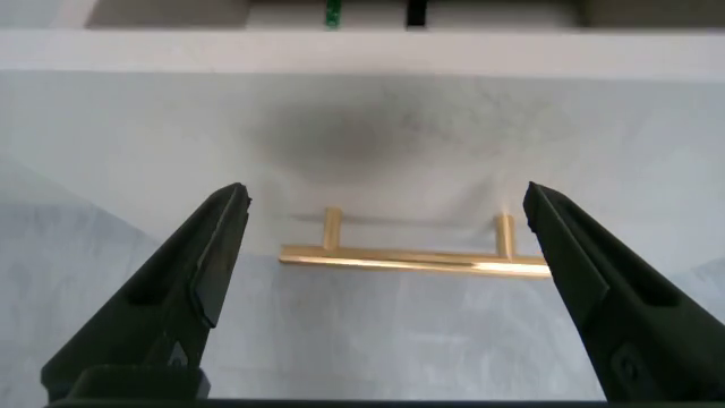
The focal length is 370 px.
(1) i need the depth for point 289,366
Solution: 17.0in
(2) For this image, is point 244,364 less than 7.2in away from the camera?
Solution: nope
(3) How distant is point 289,366 from point 244,364?
Solution: 2.2in
